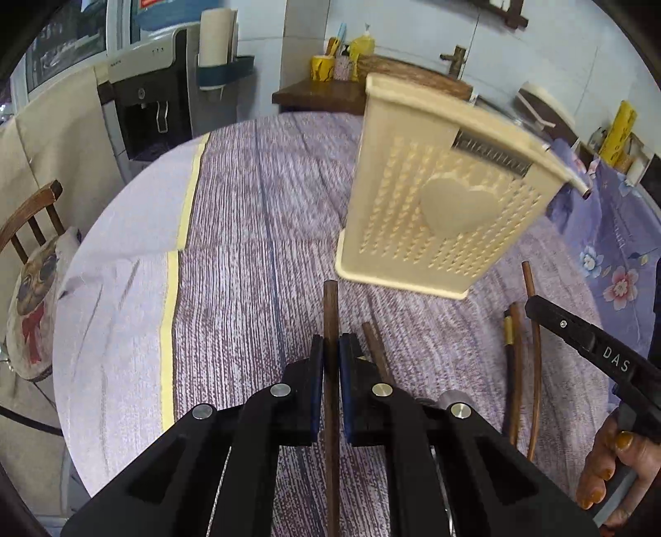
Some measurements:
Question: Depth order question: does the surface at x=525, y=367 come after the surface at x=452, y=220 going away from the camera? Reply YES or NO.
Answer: YES

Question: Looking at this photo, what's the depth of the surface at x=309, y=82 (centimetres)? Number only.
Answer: 70.4

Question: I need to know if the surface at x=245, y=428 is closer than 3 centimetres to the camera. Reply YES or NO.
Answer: NO

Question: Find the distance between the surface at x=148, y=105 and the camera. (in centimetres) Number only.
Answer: 45.2

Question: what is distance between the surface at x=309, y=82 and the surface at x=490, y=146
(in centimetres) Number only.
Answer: 88.3

